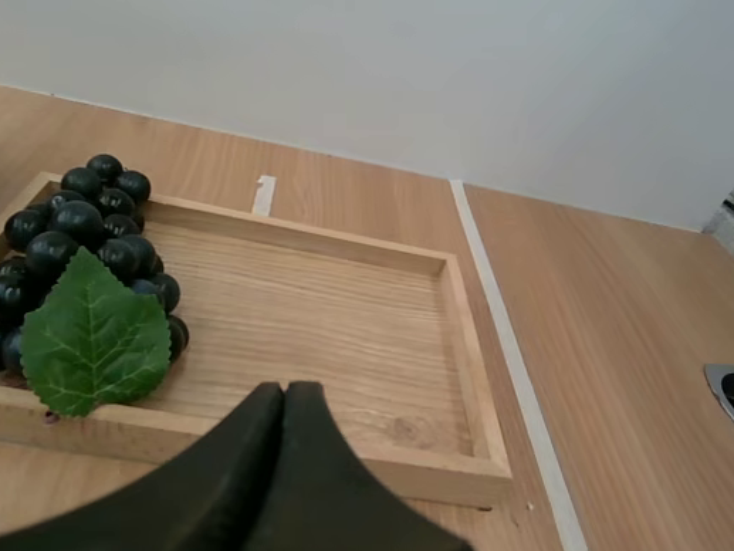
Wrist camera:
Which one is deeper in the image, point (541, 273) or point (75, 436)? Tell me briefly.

Probably point (541, 273).

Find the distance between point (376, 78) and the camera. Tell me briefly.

About 43.9 cm from the camera.

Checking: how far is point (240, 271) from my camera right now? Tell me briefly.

Depth: 31.6 cm.

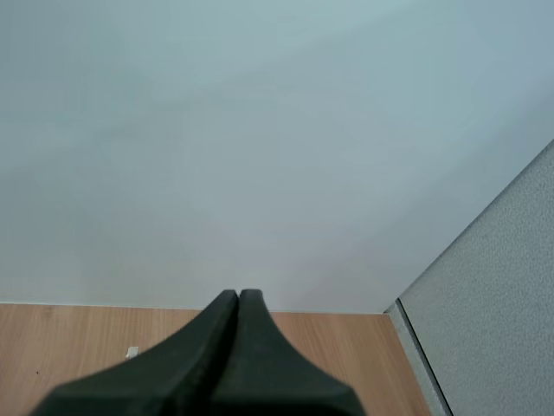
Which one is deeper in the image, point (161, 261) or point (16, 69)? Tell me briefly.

Probably point (161, 261).

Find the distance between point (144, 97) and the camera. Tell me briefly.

About 26.7 cm from the camera.

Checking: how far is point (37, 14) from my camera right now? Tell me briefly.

Depth: 21.5 cm.

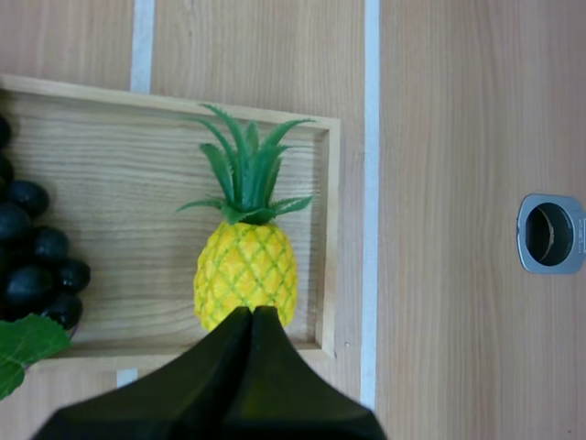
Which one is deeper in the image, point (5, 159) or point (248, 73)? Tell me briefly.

Probably point (248, 73).

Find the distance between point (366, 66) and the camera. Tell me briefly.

About 26.8 cm from the camera.

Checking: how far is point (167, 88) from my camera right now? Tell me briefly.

Depth: 23.3 cm.

